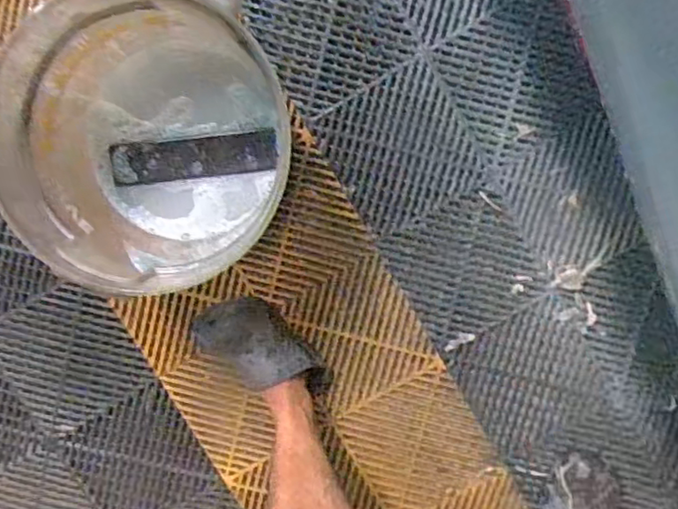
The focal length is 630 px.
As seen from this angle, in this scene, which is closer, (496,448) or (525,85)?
(525,85)

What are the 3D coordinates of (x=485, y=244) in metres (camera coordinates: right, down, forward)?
(0.213, -0.015, 0.926)

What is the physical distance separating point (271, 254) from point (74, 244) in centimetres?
30.2

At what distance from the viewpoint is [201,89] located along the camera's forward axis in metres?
0.797

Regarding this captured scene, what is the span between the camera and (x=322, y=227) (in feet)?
3.023

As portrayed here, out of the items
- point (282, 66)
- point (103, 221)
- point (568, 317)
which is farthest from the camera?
point (568, 317)

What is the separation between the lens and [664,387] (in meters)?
0.952

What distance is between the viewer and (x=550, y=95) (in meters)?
0.881

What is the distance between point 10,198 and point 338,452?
2.014 ft

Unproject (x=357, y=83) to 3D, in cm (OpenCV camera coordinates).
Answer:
(2.6, -23.6, 87.5)

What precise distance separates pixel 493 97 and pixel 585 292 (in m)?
0.317

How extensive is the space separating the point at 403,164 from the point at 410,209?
0.215 feet

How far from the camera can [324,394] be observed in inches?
38.13

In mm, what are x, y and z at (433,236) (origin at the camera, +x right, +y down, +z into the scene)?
(136, -26, 922)

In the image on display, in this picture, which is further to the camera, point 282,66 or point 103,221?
point 282,66

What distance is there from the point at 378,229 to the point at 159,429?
453mm

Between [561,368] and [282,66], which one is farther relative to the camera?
[561,368]

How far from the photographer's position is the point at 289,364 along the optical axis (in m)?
0.865

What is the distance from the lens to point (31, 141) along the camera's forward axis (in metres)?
0.659

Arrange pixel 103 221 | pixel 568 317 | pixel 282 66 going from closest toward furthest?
1. pixel 103 221
2. pixel 282 66
3. pixel 568 317

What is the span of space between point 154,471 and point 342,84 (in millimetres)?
648

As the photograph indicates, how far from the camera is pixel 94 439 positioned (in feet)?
3.158

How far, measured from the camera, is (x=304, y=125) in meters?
0.878
